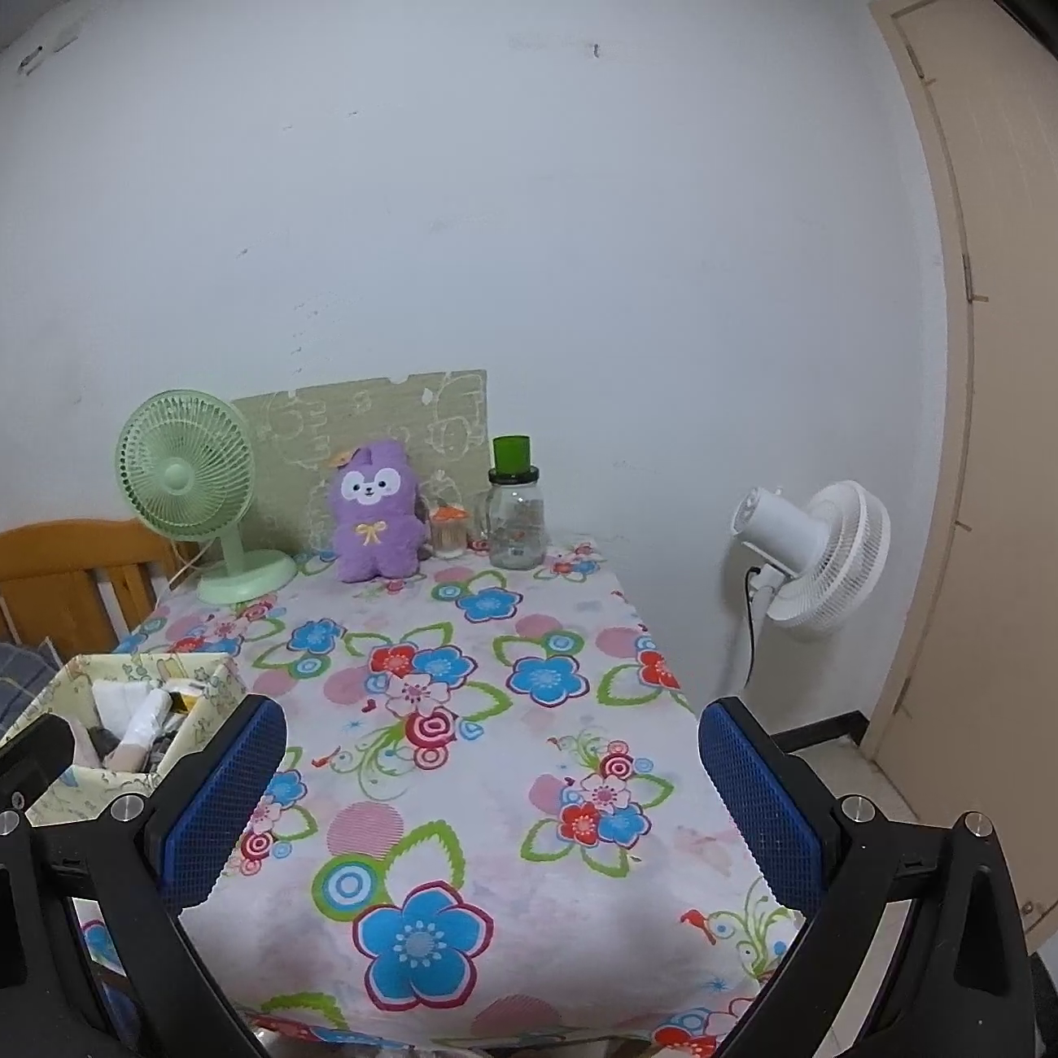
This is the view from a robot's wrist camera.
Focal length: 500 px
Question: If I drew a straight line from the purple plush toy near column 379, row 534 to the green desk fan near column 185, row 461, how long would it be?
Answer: 29.5 centimetres

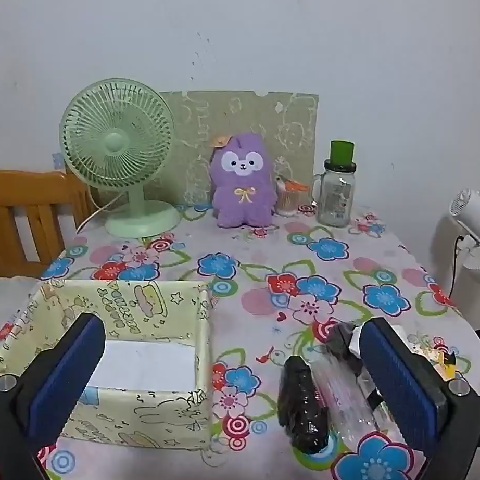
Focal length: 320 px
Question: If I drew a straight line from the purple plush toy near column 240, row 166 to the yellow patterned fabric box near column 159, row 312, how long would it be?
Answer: 40.3 centimetres

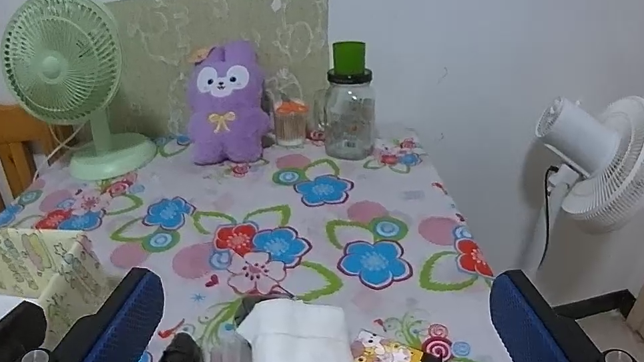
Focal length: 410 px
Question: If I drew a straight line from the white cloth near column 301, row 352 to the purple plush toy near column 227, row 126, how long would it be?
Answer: 45.5 centimetres

